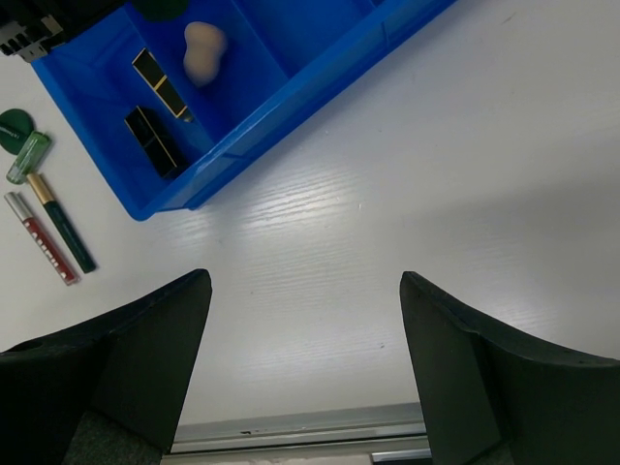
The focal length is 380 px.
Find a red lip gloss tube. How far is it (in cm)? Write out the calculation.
Position in the image: (15, 202)
Edges: (9, 193), (73, 283)
Apparent size = sqrt((73 - 9)^2 + (283 - 193)^2) = 110 px
True size ≈ 13.2 cm
Distance from the camera = focal length * true size / apparent size = 380 * 13.2 / 110 = 45.6 cm
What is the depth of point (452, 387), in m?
0.09
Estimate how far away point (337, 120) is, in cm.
35.3
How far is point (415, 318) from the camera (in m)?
0.13
